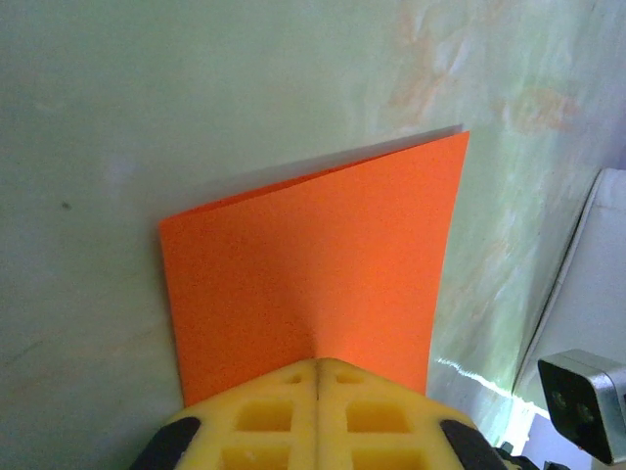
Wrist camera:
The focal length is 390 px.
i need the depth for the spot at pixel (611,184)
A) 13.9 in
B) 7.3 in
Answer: A)
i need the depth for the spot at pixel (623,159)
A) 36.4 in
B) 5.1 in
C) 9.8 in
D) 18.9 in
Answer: D)
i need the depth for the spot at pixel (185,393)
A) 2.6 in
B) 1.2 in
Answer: A)
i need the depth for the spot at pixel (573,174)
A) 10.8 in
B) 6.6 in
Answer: A)
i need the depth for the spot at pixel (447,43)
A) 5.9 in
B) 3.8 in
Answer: B)
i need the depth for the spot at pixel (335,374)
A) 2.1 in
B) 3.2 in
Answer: B)
